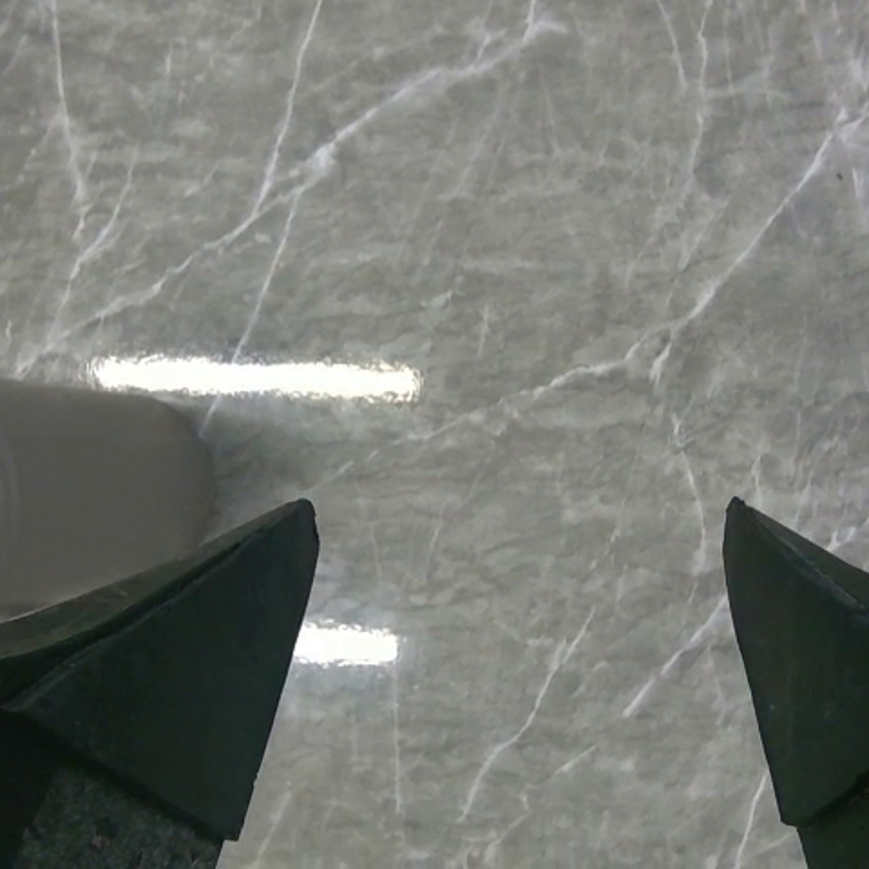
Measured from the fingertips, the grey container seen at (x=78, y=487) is twenty-three centimetres away.
